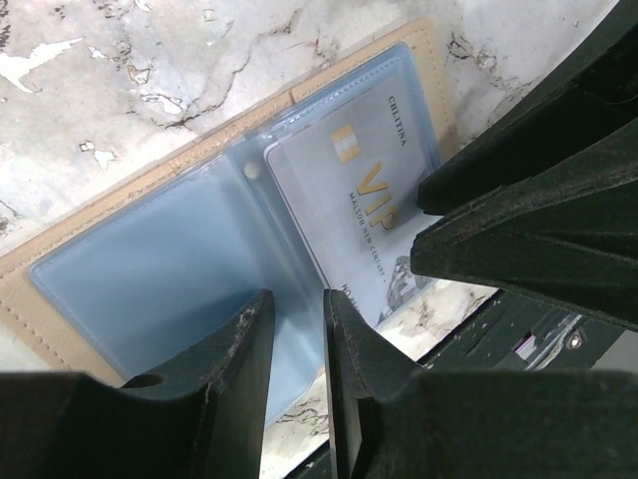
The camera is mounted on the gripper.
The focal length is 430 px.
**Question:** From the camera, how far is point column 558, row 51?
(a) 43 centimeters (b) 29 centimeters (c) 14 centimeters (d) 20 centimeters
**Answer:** d

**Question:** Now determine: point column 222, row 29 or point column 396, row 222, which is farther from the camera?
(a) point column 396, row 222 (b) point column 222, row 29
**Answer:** a

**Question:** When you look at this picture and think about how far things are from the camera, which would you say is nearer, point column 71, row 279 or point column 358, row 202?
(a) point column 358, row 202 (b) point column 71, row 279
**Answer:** b

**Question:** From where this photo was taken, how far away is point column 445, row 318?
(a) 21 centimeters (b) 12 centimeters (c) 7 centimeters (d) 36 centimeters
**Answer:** a

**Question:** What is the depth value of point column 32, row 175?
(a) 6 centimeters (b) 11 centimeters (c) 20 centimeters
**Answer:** b

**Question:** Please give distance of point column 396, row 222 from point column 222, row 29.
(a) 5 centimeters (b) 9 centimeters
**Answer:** b

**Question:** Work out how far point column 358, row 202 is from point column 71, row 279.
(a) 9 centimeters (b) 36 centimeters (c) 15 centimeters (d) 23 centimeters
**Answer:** a

